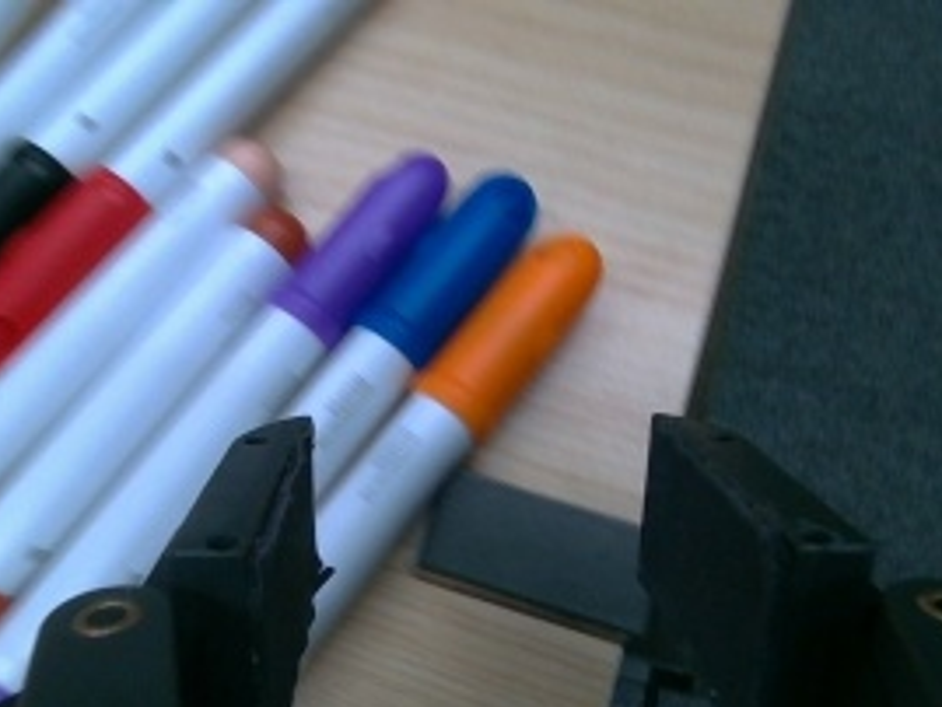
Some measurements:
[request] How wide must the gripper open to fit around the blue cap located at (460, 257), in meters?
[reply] Approximately 0.016 m.
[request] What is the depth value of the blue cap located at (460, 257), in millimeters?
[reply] Around 153 mm.
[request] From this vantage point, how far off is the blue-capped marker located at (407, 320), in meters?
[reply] Looks like 0.147 m.
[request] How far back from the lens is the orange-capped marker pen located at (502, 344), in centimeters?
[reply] Approximately 14.8 cm.
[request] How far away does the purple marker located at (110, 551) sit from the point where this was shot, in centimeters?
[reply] That's 13.4 cm.
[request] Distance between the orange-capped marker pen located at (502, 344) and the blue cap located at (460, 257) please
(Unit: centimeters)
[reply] Estimated: 2.0 cm.
